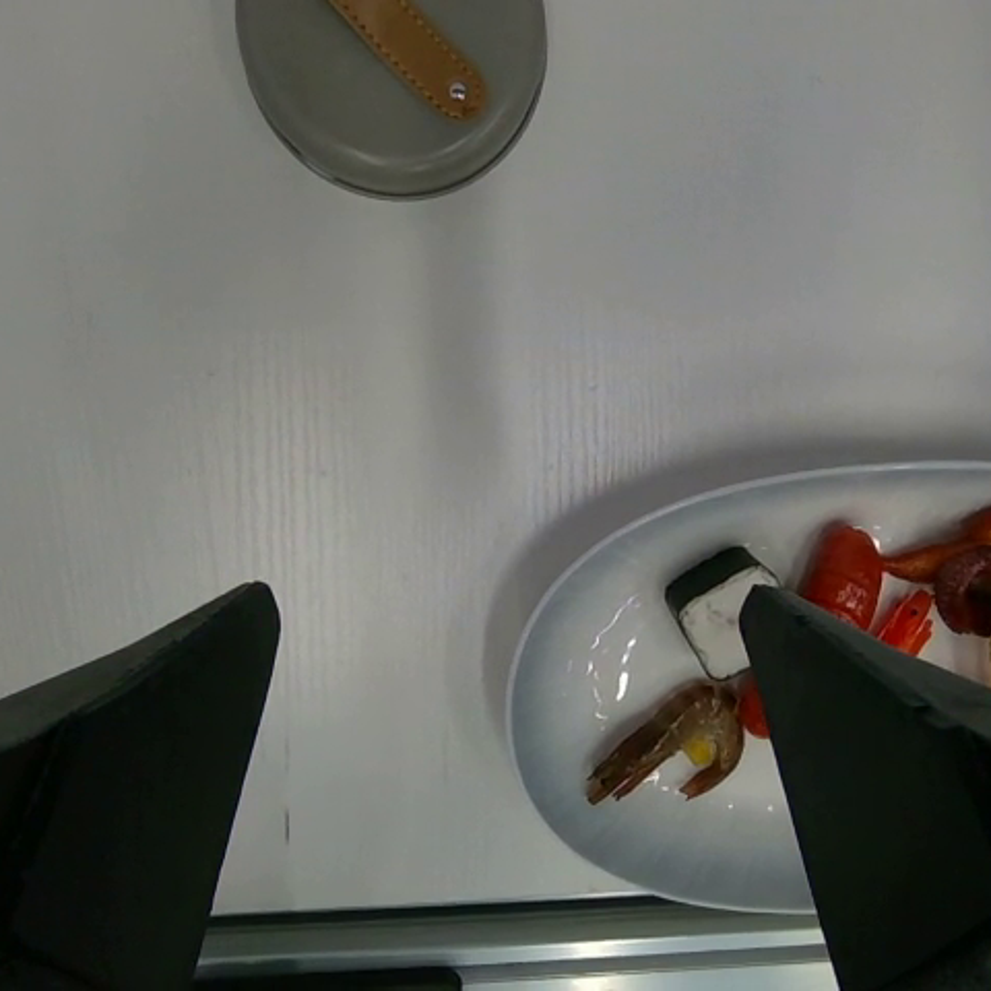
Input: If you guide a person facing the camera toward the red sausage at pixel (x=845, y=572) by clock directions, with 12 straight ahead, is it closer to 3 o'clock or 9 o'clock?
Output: 9 o'clock
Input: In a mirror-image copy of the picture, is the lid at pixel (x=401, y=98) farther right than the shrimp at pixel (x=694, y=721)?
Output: yes
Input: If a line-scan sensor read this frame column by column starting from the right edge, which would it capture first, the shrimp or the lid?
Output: the shrimp
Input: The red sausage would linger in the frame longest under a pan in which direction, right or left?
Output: right
